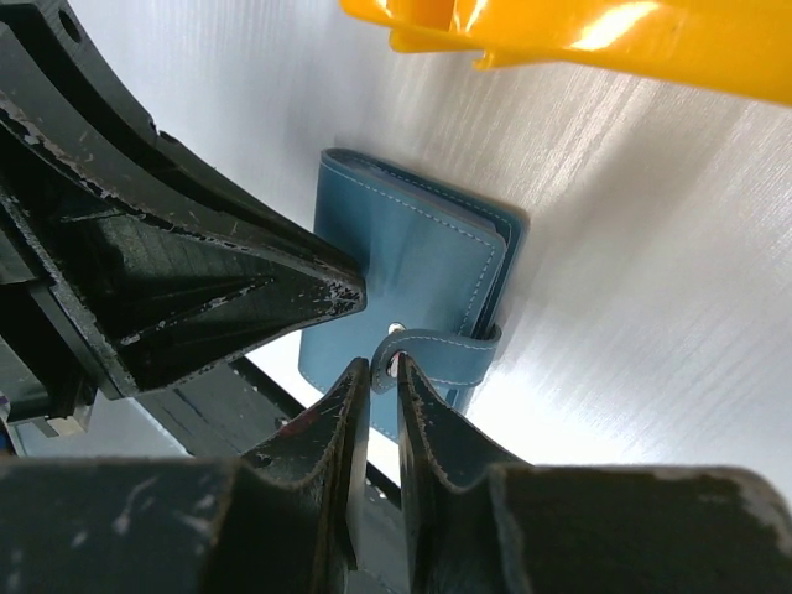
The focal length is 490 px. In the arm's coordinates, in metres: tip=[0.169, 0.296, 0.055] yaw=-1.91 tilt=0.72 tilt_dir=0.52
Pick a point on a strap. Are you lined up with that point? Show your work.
Strap: pixel (452, 359)
Spot straight below the gripper: (410, 345)
Offset right in the image ≈ 0.011 m
Offset up in the image ≈ -0.005 m
Image right, in the arm's axes = (cos(yaw), sin(yaw)) = (cos(-1.91), sin(-1.91)) = (-0.333, -0.943)
Image up, in the arm's axes = (-sin(yaw), cos(yaw)) = (0.943, -0.333)
Move = offset right · image right + offset up · image up = 0.011 · (-0.333, -0.943) + (-0.005) · (0.943, -0.333) = (-0.008, -0.009) m
New position = tip + move = (0.169, 0.296) + (-0.008, -0.009) = (0.161, 0.287) m
Distance to move = √((-0.008)² + (-0.009)²) = 0.012 m
Lined up (within 0.02 m)? 0.012 < 0.02, so yes
